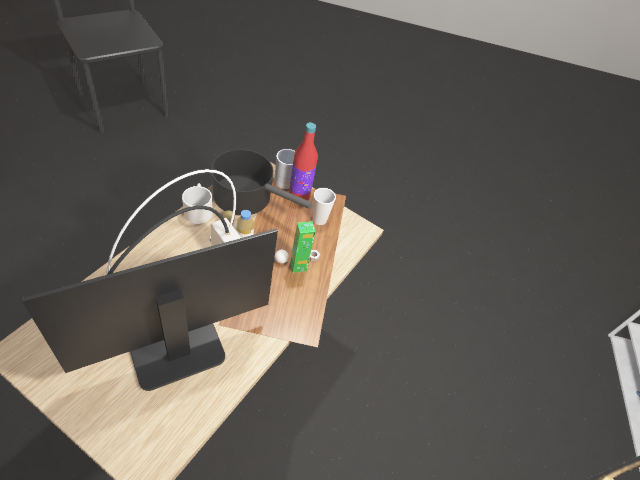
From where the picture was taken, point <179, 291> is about 1.06 m away.
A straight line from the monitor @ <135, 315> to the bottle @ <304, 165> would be 0.72 m long.
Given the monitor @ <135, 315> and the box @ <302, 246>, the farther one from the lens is the box.
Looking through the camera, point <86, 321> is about 1.00 m away.
